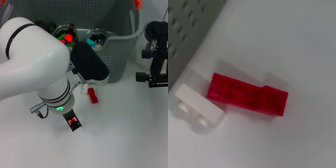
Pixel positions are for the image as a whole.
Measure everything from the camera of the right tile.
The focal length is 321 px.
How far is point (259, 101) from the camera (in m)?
0.194
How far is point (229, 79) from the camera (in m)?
0.197
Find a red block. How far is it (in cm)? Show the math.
Position in the image: (248, 95)
Edge pixels: (209, 85), (285, 105)
Size in pixels = √((285 − 209)² + (105 − 85)²) = 79 px
Actual size ≈ 4.7 cm
Depth = focal length × actual size / size in pixels = 321 × 4.7 / 79 = 19.1 cm
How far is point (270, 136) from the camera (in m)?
0.199
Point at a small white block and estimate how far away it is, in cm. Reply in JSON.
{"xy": [200, 108], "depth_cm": 19.1}
